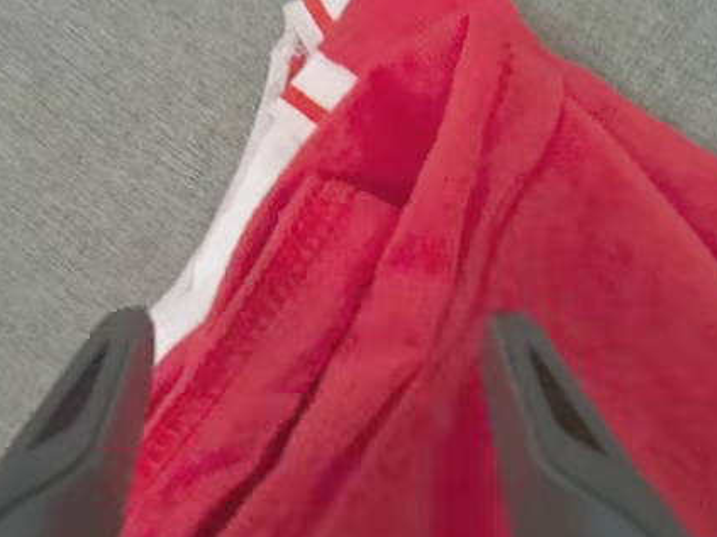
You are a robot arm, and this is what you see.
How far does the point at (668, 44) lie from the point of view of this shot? 0.176 m
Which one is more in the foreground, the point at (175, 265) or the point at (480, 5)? The point at (480, 5)
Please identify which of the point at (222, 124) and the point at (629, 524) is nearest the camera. The point at (629, 524)
